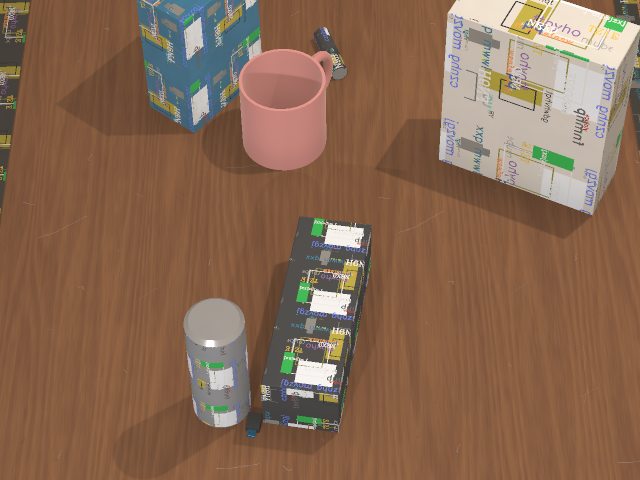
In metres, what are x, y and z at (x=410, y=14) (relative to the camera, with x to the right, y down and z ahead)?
(0.100, -0.250, 1.931)

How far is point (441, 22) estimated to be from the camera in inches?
75.67

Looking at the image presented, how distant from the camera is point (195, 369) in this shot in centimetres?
152.7

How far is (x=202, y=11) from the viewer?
1.715m

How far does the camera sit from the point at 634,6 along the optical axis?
305.9 cm

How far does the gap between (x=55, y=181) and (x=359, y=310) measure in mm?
361

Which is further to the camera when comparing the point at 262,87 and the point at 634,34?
the point at 262,87

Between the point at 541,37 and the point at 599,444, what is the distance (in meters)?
0.377

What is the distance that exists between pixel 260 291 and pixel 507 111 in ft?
0.975

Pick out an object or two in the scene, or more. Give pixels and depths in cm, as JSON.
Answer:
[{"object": "box", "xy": [537, 95], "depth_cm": 165.6}, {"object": "mug", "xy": [284, 89], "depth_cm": 181.6}]

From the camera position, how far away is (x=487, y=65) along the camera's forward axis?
5.442 feet

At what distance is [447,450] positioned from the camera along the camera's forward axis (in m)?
1.572

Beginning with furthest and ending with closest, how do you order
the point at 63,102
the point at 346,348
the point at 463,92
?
the point at 63,102, the point at 463,92, the point at 346,348

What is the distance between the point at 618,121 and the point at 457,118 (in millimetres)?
160

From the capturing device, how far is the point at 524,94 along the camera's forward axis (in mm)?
1664

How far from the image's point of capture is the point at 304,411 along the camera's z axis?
156.7 cm

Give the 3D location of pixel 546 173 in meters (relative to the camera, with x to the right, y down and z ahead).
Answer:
(0.225, -0.066, 1.730)

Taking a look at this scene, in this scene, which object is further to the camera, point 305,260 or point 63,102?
point 63,102
